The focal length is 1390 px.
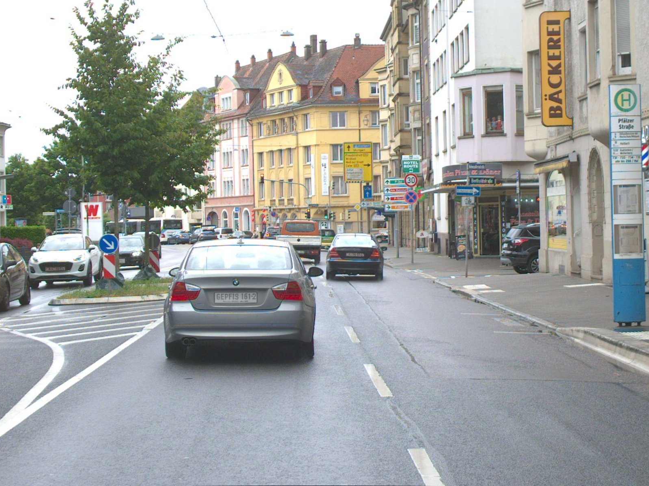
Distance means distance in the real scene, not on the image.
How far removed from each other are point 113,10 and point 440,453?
23026mm

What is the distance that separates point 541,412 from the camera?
39.5ft

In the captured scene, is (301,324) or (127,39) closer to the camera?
(301,324)

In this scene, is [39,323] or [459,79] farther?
[459,79]

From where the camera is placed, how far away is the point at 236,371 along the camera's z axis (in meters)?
15.0

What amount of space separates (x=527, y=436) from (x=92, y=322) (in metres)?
14.2

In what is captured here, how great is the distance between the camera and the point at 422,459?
930 cm

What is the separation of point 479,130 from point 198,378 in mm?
44257

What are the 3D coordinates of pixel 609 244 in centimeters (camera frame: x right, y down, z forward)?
(707, 2, 3465)

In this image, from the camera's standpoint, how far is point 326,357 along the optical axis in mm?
16629

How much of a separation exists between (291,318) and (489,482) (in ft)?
21.6

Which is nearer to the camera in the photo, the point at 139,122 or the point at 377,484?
the point at 377,484

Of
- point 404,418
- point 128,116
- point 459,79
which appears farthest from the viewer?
point 459,79

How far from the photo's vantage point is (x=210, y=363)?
51.7 ft

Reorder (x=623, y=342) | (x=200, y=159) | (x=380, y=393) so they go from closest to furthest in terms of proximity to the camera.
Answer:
(x=380, y=393), (x=623, y=342), (x=200, y=159)

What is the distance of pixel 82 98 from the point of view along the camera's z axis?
29.8 m

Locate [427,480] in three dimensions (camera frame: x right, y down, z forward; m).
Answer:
(0.63, 1.44, 8.47)

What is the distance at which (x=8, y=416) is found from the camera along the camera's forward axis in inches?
455

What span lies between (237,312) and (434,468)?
6299mm

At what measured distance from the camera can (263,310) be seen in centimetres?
1502

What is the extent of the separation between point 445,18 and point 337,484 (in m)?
66.1

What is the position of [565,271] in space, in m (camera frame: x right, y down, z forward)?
(6.91, 0.81, 40.05)

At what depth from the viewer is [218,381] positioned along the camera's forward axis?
45.8ft
